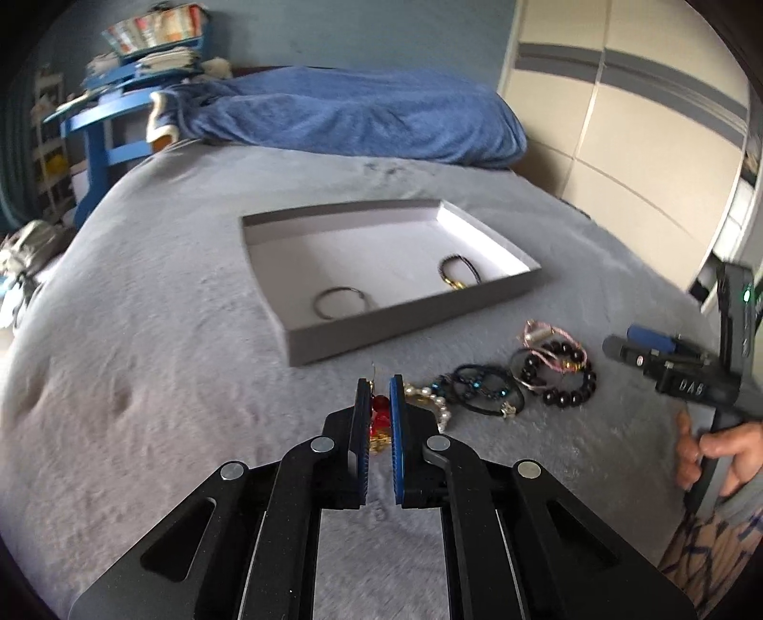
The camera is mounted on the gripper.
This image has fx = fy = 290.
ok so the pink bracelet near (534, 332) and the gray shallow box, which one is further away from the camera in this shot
gray shallow box
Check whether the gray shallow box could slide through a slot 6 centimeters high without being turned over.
yes
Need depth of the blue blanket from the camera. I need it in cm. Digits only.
88.9
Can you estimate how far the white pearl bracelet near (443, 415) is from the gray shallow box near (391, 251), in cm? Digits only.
20.9
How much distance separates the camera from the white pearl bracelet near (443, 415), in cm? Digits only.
18.2
